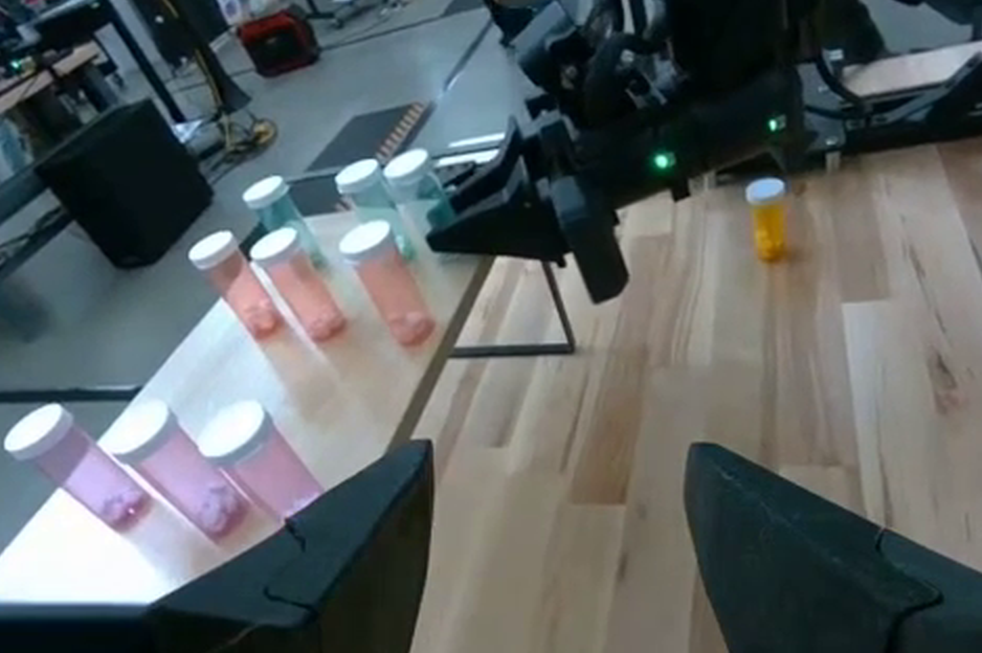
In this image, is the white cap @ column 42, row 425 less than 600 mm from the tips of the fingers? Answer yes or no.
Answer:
Yes
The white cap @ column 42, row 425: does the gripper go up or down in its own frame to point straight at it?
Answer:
Down
